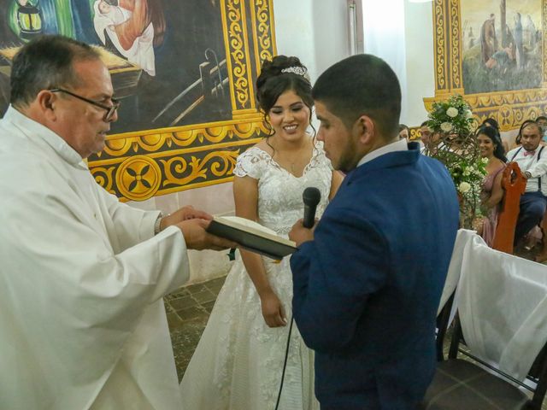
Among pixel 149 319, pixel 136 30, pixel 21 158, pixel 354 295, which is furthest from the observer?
pixel 136 30

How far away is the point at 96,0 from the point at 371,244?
151 inches

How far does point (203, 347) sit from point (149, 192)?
7.57 feet

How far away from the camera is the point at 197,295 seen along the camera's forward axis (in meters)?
4.28

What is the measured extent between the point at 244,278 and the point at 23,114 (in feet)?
4.22

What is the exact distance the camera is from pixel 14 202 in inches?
45.9

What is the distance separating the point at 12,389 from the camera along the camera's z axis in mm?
1235

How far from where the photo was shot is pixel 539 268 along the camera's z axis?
1701mm

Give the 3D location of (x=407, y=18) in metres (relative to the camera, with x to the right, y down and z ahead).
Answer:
(2.02, -2.82, 6.32)

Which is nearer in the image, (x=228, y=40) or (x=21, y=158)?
(x=21, y=158)

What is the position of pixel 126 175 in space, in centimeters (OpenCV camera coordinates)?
(-143, -29, 407)

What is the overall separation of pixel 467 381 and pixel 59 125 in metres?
1.90

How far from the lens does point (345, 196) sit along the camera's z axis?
111cm

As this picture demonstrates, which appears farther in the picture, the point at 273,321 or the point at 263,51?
the point at 263,51

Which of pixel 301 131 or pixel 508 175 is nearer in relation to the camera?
pixel 301 131

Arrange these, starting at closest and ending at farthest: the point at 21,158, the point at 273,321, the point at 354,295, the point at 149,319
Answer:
the point at 354,295
the point at 21,158
the point at 149,319
the point at 273,321

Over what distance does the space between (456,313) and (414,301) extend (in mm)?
1121

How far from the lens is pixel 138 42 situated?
3992 millimetres

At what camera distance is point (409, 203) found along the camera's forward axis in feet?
3.54

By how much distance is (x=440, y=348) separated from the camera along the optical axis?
7.04 feet

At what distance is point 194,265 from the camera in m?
4.55

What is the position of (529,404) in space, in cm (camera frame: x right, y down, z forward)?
(101, 79, 165)

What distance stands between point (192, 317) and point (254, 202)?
210 cm
